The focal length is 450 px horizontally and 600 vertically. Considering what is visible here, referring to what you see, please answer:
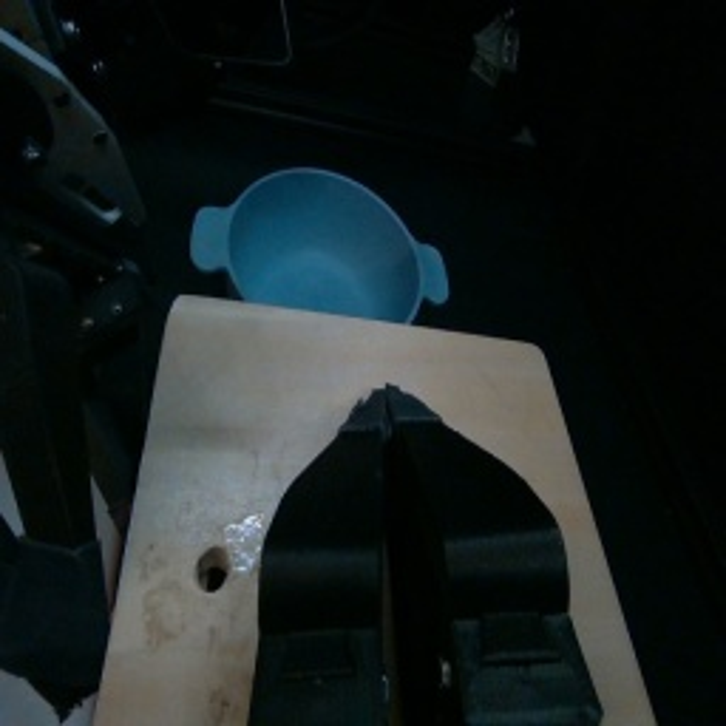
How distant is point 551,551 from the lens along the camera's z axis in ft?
0.24

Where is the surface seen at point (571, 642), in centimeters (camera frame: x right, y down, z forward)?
(3.3, 3.3, 7.0)

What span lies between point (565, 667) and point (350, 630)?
33 millimetres

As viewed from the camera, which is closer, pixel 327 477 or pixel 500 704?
pixel 500 704

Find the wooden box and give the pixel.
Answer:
(270, 412)

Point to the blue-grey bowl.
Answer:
(319, 250)

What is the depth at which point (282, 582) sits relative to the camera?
0.234 feet

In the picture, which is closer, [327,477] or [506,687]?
[506,687]

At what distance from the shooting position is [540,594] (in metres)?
0.07

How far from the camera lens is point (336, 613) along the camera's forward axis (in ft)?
0.23

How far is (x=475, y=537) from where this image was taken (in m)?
0.07

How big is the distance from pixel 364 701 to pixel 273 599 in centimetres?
1.8

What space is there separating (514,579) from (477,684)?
1.3 cm

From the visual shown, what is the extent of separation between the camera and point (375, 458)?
9.8 cm

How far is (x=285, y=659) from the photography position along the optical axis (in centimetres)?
6.9

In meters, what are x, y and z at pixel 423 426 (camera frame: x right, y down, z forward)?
(0.015, 0.012, 0.111)

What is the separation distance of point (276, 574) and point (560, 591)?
0.05m

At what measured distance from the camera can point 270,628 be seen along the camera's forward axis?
7.2cm
